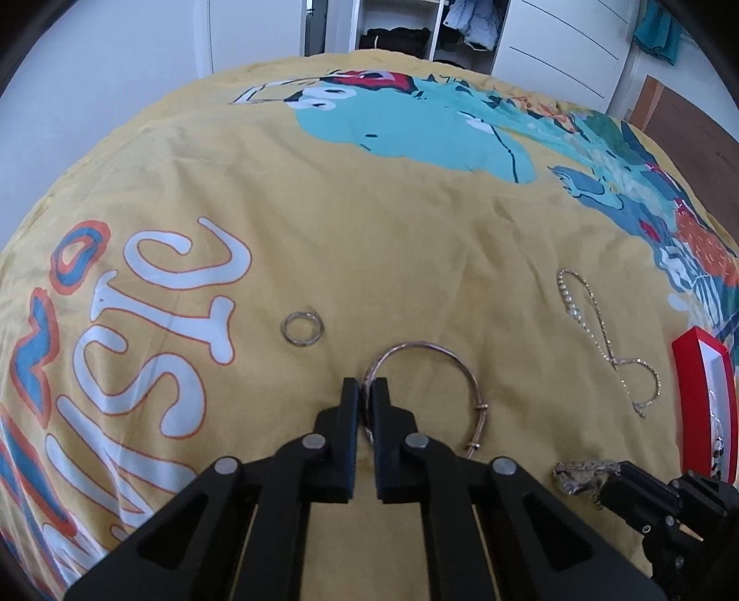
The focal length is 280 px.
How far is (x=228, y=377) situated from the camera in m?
0.12

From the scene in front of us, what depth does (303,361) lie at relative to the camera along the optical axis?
0.446ft

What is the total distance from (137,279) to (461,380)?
0.21 meters

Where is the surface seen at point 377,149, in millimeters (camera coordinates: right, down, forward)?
(12, -161, 249)

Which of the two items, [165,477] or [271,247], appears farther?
[271,247]

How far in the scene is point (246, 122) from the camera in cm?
27.2

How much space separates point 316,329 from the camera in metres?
0.15

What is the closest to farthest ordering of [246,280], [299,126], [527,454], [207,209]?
[527,454], [246,280], [207,209], [299,126]

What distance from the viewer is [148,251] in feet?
0.51

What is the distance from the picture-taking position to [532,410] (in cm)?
13.2

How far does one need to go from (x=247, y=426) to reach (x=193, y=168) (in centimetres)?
23.5

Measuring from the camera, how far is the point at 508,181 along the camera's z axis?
0.813 feet

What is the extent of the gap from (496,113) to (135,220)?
0.59 m

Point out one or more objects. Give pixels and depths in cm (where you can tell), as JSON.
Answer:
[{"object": "red jewelry box", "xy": [705, 402]}, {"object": "thin wire bangle", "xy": [444, 365]}, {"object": "small silver ring", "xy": [303, 327]}, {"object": "yellow printed bedspread", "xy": [370, 259], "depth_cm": 17.4}]

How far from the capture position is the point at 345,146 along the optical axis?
247 mm

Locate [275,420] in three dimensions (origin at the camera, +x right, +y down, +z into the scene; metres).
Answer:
(-0.041, 0.049, 0.118)

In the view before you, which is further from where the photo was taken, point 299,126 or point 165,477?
point 299,126

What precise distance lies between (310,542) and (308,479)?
0.06 meters
